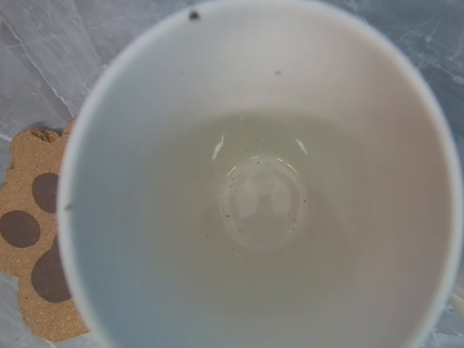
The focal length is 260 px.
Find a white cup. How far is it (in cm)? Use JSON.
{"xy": [264, 340], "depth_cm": 7.4}
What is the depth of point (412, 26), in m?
0.174
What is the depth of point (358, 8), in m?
0.173
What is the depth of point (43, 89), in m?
0.164
